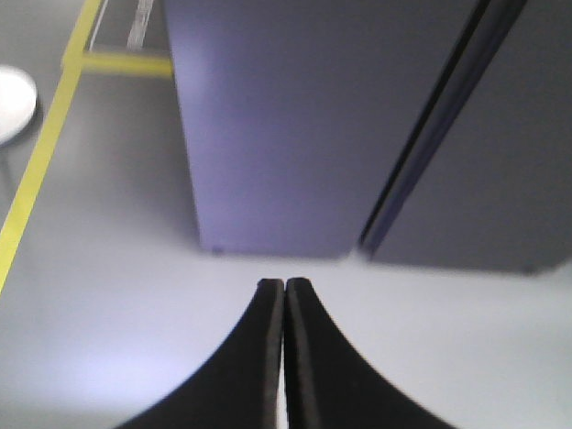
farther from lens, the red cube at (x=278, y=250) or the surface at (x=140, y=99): can't see any red cube
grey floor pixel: (x=114, y=269)
